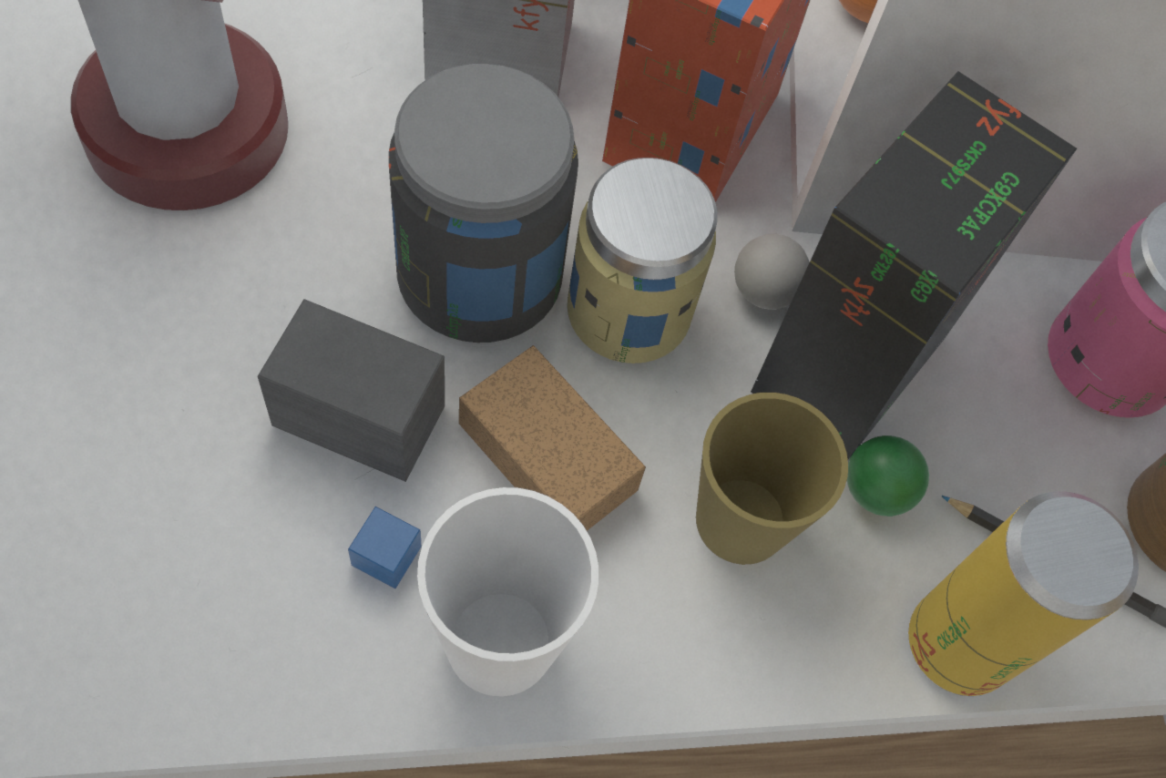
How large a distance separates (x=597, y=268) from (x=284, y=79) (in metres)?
0.250

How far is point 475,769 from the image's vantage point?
46.16 inches

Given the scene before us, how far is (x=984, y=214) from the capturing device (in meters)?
0.537

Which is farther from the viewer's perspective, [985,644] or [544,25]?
[544,25]

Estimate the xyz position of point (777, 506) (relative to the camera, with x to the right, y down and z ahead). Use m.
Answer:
(0.097, 0.059, 0.652)

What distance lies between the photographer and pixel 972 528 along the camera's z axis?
661 millimetres

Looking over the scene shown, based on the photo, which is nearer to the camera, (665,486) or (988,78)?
(988,78)

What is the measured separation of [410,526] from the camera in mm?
610

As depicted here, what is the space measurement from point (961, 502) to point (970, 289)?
0.133 m

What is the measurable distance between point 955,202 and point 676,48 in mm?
171

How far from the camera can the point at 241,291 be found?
0.684 metres

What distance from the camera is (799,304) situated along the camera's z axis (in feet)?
1.962

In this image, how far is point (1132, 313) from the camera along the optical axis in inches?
24.65

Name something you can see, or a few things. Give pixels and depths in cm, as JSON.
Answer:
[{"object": "block", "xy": [353, 389], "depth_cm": 60.3}, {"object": "ball", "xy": [771, 271], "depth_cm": 67.5}]

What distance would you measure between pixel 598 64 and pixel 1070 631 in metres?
0.424

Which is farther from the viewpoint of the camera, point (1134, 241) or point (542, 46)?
point (542, 46)

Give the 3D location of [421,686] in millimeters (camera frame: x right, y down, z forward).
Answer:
(-74, 136, 601)

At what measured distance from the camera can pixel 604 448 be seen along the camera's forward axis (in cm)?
62.8
